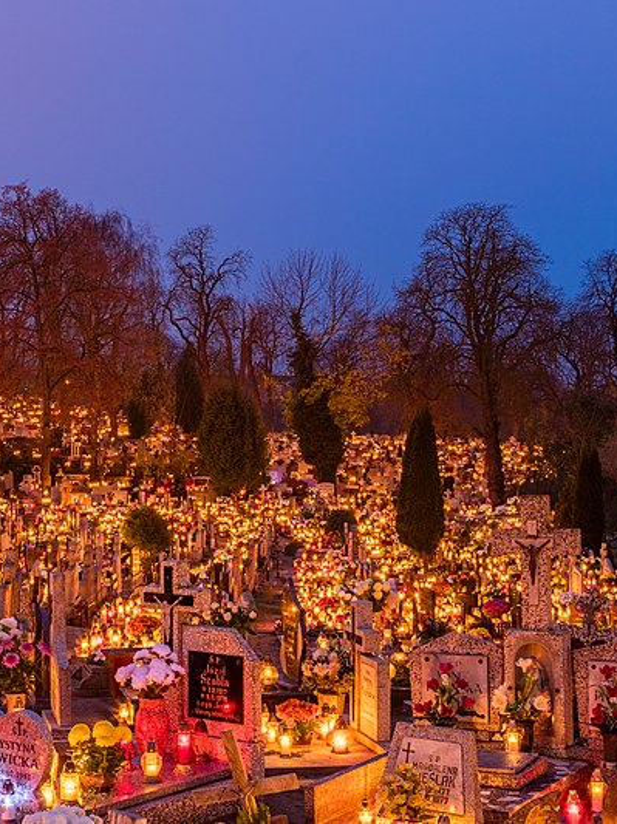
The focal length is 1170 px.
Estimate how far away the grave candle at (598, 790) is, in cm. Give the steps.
Endpoints: (597, 768), (597, 813)
Real size ~ 37.9 cm
Size in the image = 813 - 768 = 45 px
Distance = focal length * real size / size in the image = 1170 * 37.9 / 45 = 985.4 cm
